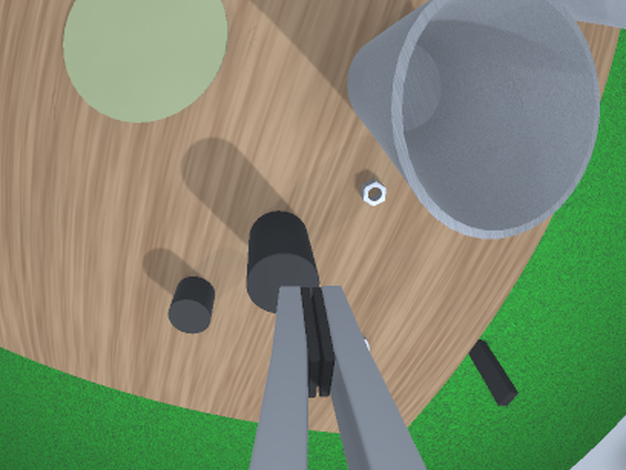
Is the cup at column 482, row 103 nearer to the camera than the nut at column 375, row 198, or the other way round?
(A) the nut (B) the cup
(B) the cup
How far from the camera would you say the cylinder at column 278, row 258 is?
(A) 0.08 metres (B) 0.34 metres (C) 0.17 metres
(C) 0.17 metres
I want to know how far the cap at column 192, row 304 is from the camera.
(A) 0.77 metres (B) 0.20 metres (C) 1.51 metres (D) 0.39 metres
(B) 0.20 metres
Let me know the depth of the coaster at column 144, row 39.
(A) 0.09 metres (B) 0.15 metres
(B) 0.15 metres
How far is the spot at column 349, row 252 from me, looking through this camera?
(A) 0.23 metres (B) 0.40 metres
(A) 0.23 metres
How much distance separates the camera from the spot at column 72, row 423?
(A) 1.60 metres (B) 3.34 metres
(A) 1.60 metres
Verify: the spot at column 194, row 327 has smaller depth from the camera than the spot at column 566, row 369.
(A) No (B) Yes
(B) Yes
